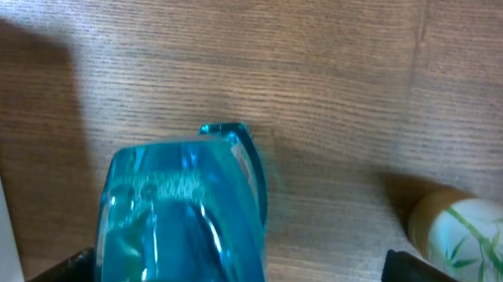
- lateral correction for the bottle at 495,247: Right.
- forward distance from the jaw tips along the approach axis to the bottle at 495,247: 0.031 m.
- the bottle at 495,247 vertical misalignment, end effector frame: 0.021 m down.
